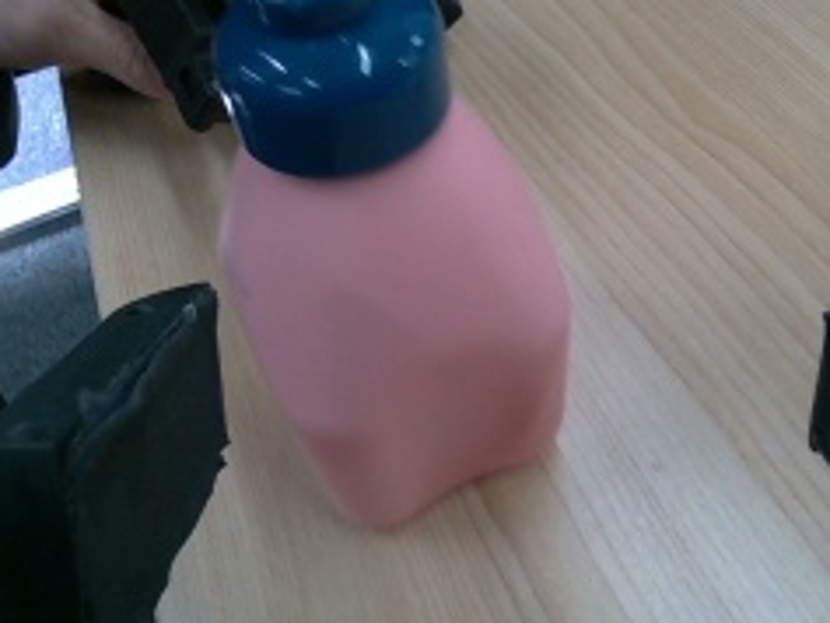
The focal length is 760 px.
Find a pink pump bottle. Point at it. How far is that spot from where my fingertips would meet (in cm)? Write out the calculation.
Where the fingertips would meet: pixel (510, 337), depth ≈ 11.2 cm
Pink pump bottle: pixel (397, 292), depth ≈ 13.4 cm
Ahead = object depth − fingertip depth = 13.4 − 11.2 = 2.2 cm
Right of the fingertips ≈ -1.8 cm
Down from the fingertips ≈ -0.6 cm
Distance = √(ahead² + right² + down²) = √(2.2² + (-1.8)² + (-0.6)²) = 2.9 cm
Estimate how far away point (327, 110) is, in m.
0.113
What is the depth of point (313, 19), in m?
0.110
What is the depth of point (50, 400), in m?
0.069
